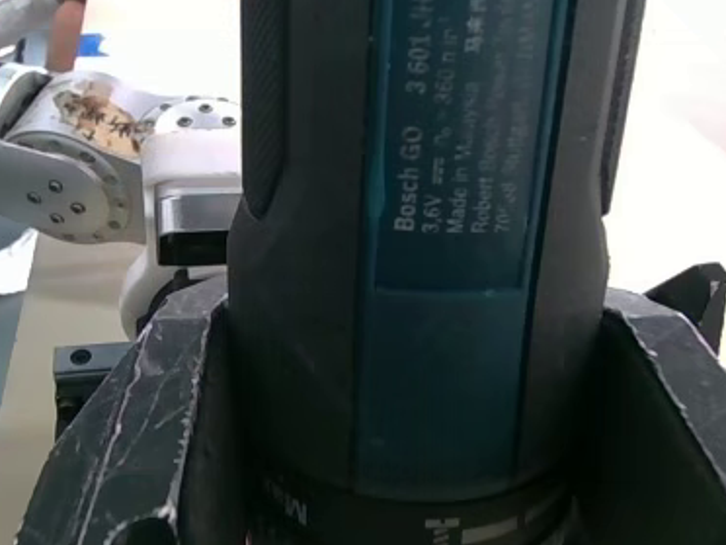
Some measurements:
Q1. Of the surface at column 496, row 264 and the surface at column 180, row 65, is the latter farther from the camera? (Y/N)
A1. Y

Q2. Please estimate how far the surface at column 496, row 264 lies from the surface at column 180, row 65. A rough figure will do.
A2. 50 centimeters

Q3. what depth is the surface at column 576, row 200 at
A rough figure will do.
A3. 6 centimeters

